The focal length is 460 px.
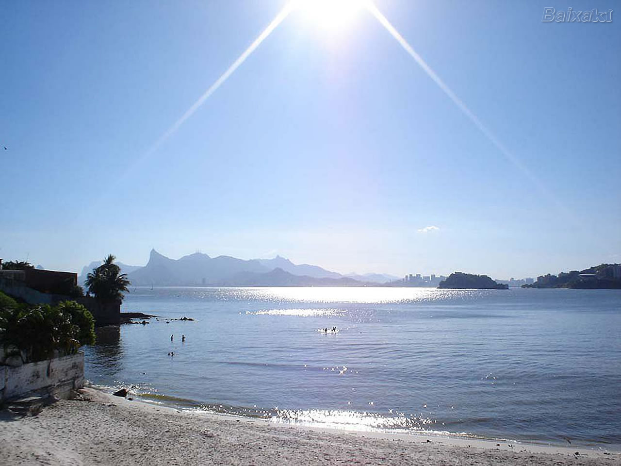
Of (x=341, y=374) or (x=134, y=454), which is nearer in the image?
(x=134, y=454)

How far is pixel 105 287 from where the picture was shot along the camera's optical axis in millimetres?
68062

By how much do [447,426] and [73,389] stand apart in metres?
18.5

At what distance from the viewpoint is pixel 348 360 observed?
140 ft

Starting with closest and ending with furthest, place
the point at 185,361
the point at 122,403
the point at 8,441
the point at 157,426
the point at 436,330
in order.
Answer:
the point at 8,441 < the point at 157,426 < the point at 122,403 < the point at 185,361 < the point at 436,330

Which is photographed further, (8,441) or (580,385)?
(580,385)

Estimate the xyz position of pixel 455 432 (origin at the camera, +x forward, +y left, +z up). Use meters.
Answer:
(21.56, -6.81, -9.39)

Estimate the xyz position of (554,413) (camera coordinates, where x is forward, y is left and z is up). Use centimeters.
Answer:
(2478, -1317, -977)

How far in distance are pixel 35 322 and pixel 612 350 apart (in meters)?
51.6

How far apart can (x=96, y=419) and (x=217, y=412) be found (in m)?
7.80

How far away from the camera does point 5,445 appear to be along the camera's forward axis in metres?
14.0

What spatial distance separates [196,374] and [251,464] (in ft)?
75.2

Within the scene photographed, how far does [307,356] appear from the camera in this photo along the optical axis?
45.7 metres

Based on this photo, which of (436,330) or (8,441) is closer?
(8,441)

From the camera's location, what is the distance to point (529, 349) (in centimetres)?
4894

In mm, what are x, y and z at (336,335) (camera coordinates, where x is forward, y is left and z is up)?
(65562, -3780, -14671)

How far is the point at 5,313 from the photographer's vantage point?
2073 cm

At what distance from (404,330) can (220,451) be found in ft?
192

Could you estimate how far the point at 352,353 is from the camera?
4766 centimetres

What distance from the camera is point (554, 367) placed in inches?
1503

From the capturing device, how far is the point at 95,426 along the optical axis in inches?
692

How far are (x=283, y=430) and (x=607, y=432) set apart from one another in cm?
1539

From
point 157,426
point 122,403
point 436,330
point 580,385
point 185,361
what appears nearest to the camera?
point 157,426
